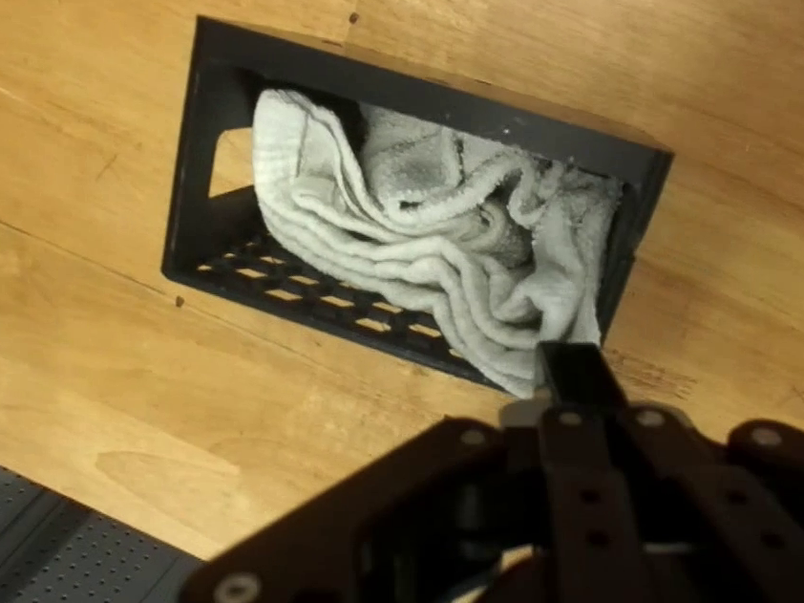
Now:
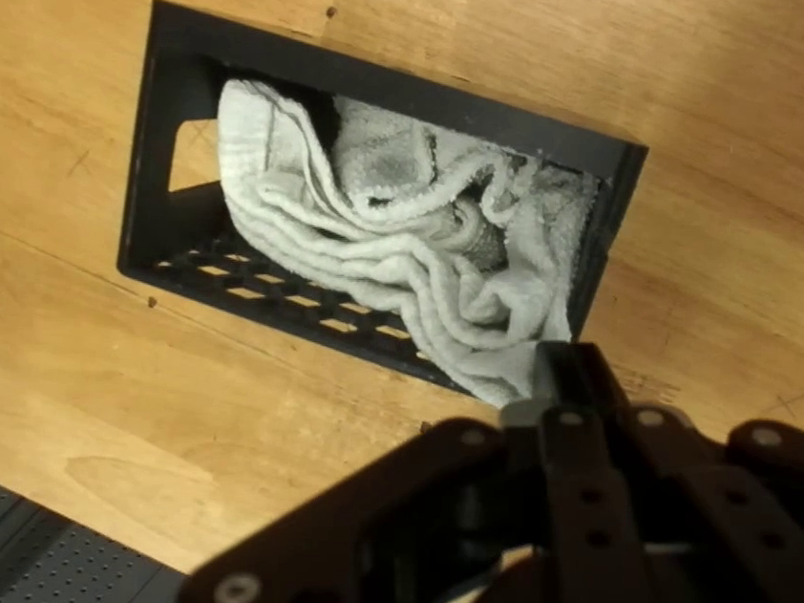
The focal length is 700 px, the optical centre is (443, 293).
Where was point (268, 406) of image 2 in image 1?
[294, 402]
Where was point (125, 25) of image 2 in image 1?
[152, 32]
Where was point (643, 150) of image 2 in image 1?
[669, 156]
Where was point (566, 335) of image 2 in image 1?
[595, 334]
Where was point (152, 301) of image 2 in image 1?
[179, 300]
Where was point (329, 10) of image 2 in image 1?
[352, 17]
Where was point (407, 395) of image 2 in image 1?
[429, 389]
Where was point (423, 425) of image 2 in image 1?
[446, 419]
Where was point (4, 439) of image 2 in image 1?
[36, 436]
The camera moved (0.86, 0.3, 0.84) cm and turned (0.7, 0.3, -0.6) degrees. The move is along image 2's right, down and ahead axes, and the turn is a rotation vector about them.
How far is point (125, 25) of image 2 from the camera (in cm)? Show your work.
In image 1: (152, 32)
Lens distortion: small
Corrected for the turn = (152, 32) rotated by (-0.7, -0.3, 0.6) degrees = (152, 38)
Disparity in x = 152 - 125 = 27 px
Pixels from centre = 152 - 443 = -291 px
Depth = (focal length * move right - pixels from centre * move ahead) / disparity = (700 * 0.86 - (-291) * 0.84) / 27 = (602 - (-244.44)) / 27 = 846.44 / 27 = 31.3 cm
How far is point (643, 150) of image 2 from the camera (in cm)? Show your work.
In image 1: (669, 156)
Lens distortion: small
Corrected for the turn = (669, 156) rotated by (-0.7, -0.3, 0.6) degrees = (666, 167)
Disparity in x = 666 - 643 = 23 px
Pixels from centre = 666 - 443 = 223 px
Depth = (focal length * move right - pixels from centre * move ahead) / disparity = (700 * 0.86 - 223 * 0.84) / 23 = (602 - 187.32) / 23 = 414.68 / 23 = 18.0 cm
